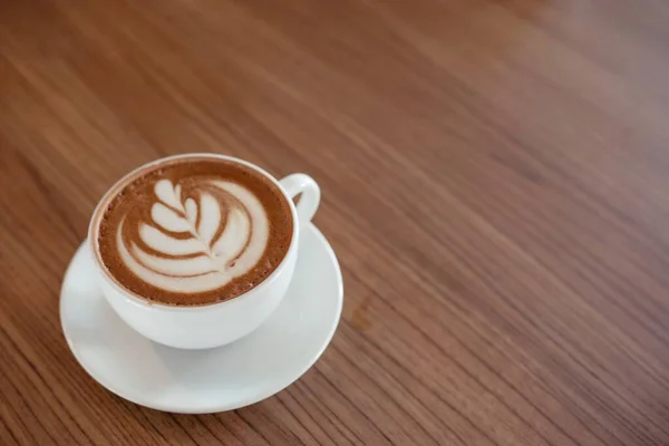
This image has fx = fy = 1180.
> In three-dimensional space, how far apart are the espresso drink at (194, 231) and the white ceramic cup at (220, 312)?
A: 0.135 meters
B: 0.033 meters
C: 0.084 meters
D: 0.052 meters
D: 0.052 meters
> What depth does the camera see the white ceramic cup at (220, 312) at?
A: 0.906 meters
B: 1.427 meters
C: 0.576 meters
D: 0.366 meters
C: 0.576 meters
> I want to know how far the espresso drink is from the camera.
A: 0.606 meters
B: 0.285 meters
A: 0.606 meters
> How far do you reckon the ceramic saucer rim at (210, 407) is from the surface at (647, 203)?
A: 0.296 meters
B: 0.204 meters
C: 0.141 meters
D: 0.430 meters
A: 0.296 meters
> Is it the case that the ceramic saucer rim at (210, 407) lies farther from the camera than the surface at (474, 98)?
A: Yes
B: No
B: No
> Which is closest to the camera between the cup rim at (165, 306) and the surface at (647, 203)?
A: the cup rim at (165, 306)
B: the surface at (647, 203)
A: the cup rim at (165, 306)
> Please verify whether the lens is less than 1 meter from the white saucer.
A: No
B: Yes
B: Yes
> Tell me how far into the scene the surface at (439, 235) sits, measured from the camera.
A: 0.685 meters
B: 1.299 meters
A: 0.685 meters
